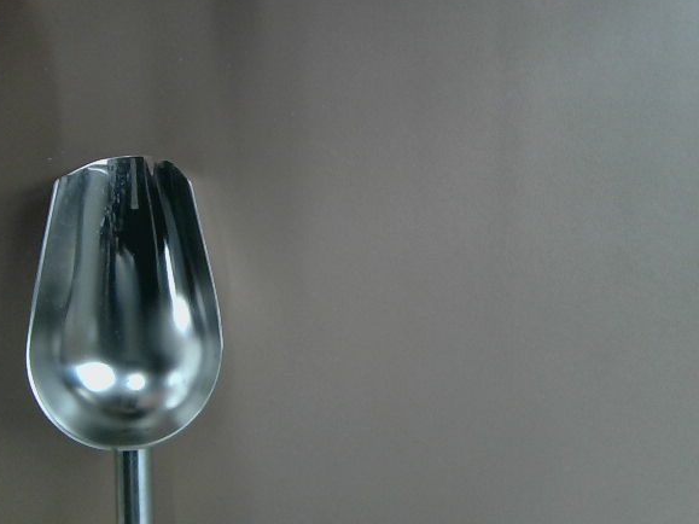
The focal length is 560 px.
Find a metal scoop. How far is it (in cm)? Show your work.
Position in the image: (126, 327)
Edges: (28, 340), (221, 340)
Span in pixels = 221 - 28 = 193 px
Real span ≈ 9.5 cm
Distance = focal length × real span / span in pixels = 560 × 9.5 / 193 = 27.6 cm
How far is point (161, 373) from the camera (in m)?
0.289
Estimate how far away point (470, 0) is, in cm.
29.5
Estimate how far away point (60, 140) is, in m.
0.300
